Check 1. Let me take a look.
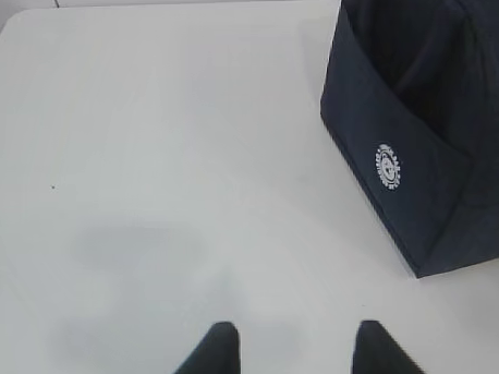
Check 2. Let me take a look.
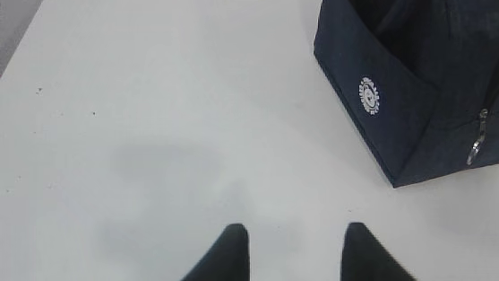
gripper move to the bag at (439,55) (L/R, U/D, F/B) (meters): right: 0.10 / up: 0.02 / forward: 0.21
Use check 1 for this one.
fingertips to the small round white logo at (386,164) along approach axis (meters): 0.29
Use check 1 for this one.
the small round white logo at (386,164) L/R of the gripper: right
